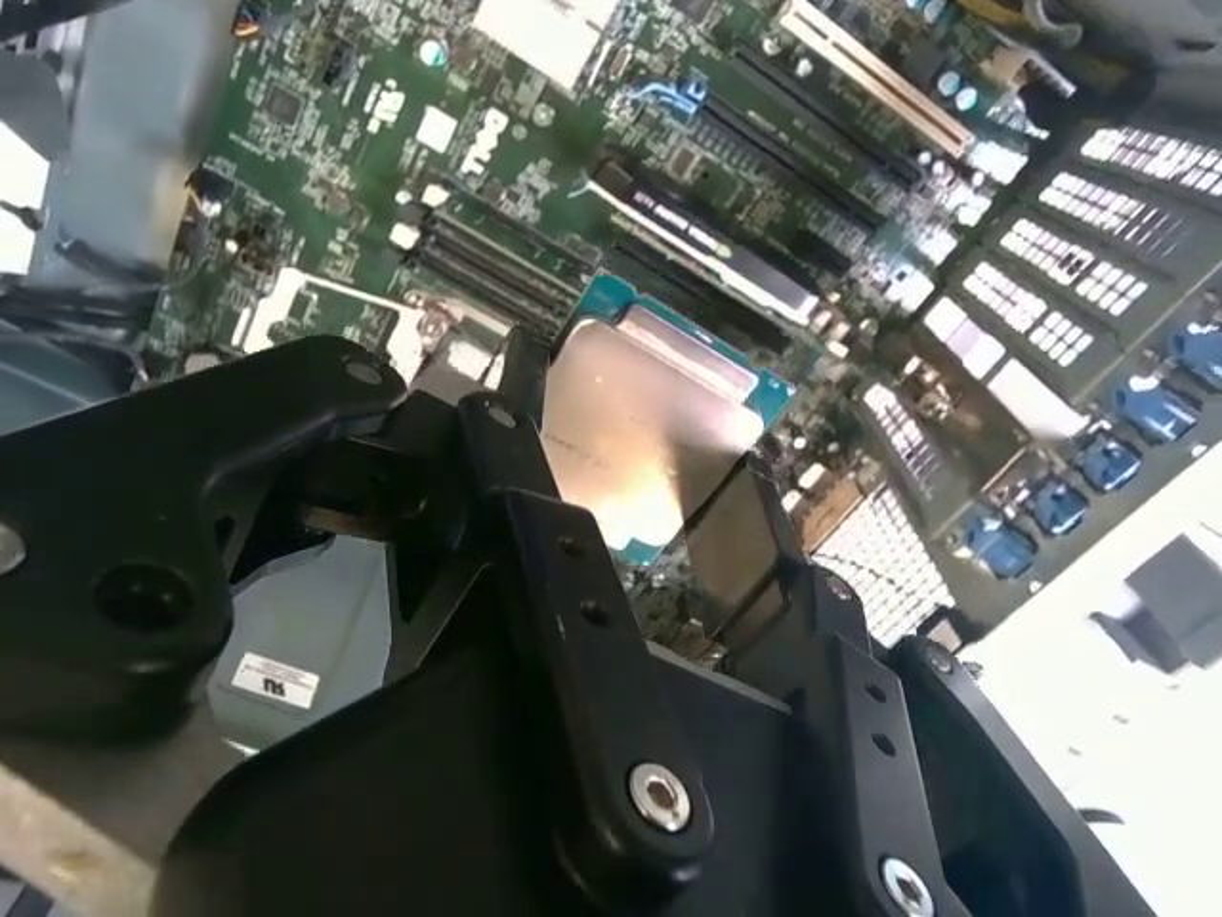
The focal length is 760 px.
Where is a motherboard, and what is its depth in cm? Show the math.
Pixel: (426, 170)
Edge pixels: (193, 192), (991, 192)
Size in pixels = 991 - 193 = 798 px
Real size ≈ 32.0 cm
Depth = focal length * real size / size in pixels = 760 * 32.0 / 798 = 30.5 cm
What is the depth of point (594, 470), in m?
0.148
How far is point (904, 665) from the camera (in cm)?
11.2
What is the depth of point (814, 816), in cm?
7.5
